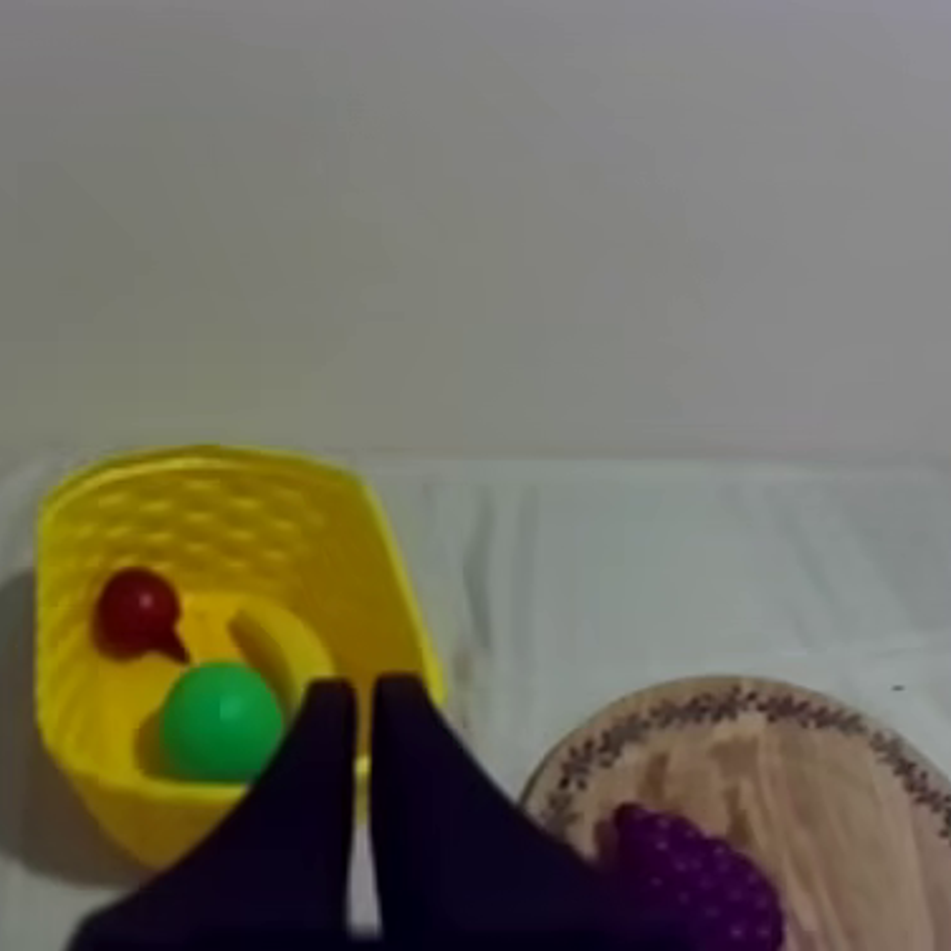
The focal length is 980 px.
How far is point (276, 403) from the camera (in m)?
0.74
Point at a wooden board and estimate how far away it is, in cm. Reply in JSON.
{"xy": [739, 752], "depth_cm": 57.2}
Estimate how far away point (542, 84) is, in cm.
61.2
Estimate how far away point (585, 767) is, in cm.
55.6
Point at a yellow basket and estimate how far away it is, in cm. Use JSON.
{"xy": [249, 522], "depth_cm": 60.8}
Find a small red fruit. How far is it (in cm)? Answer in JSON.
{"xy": [137, 608], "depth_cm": 56.8}
